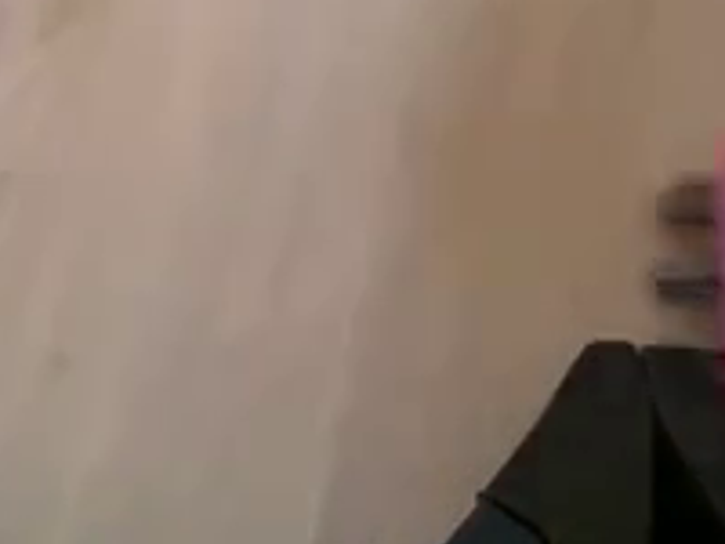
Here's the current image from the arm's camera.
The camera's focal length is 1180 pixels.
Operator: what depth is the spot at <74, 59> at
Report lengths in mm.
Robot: ~116mm
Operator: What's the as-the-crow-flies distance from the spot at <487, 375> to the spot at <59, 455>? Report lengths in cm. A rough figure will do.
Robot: ~4cm
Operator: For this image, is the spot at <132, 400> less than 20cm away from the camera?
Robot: yes
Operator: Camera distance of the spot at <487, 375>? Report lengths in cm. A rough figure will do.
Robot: ~11cm
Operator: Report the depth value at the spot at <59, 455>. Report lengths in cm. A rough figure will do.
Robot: ~10cm
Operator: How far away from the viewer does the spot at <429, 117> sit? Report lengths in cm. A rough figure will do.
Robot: ~12cm
